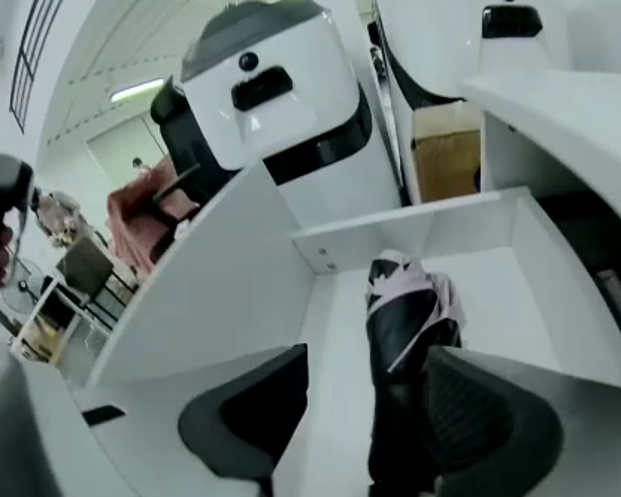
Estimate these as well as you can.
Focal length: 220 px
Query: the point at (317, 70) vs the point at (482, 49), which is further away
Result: The point at (317, 70).
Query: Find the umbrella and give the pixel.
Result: (405, 327)
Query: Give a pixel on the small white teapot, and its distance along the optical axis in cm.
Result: Not in the image.
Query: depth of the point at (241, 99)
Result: 56.0 cm.
